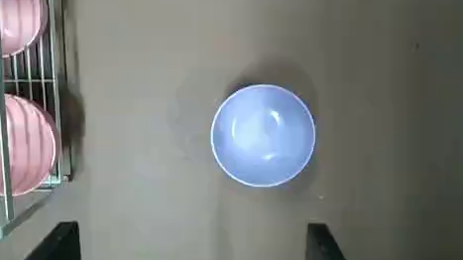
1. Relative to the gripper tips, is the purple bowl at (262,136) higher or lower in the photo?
higher
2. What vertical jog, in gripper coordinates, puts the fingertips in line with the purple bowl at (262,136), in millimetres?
42 down
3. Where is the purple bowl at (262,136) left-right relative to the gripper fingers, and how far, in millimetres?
67 to the right
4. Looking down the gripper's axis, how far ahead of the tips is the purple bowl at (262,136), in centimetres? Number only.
38.2
